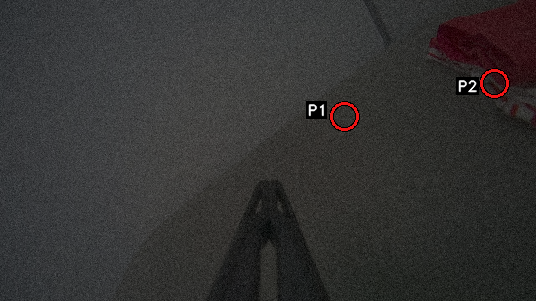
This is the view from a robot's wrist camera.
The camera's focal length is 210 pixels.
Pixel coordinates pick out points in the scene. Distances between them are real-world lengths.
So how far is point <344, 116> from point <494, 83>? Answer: 16 centimeters
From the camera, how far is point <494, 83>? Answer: 18 centimeters
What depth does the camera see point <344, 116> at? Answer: 30 centimeters
